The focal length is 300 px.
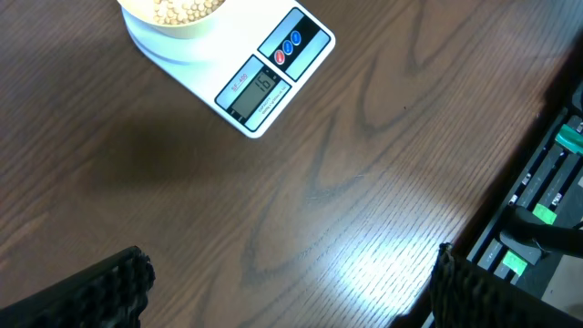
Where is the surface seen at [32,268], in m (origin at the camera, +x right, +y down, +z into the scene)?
(-0.276, 0.110, 0.309)

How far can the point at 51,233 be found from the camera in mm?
313

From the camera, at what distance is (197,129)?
13.06 inches

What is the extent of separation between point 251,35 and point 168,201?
20.4 cm

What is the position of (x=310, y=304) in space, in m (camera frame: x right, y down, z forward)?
(0.017, 0.152, 0.319)

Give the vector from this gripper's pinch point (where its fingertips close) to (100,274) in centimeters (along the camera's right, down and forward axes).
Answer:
(-4.8, -0.6, -2.1)

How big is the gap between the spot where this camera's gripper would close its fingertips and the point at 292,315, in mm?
256

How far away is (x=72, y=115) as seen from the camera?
0.327m

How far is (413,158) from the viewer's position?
34.1 centimetres

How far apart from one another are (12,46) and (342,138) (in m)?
0.388

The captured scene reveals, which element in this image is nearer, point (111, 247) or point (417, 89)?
point (111, 247)

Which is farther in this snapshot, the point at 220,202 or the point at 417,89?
the point at 417,89

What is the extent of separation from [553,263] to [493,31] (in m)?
0.281

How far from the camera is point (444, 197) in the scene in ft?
1.108

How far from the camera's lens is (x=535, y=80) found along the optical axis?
357 millimetres

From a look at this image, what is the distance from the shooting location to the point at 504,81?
356 millimetres

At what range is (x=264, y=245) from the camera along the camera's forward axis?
1.059 feet

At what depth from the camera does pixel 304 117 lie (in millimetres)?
339

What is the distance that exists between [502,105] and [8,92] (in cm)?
56.9

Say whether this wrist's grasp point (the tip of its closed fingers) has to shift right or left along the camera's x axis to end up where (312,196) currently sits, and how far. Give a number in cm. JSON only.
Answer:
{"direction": "right", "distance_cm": 2.2}

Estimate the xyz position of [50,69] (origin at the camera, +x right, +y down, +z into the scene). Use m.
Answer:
(-0.276, -0.107, 0.331)

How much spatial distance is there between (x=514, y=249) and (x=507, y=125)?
0.143m

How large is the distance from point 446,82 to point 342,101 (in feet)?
0.426

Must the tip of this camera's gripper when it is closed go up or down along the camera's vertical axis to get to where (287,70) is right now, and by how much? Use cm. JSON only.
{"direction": "up", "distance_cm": 13.7}

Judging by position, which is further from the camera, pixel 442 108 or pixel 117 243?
pixel 442 108
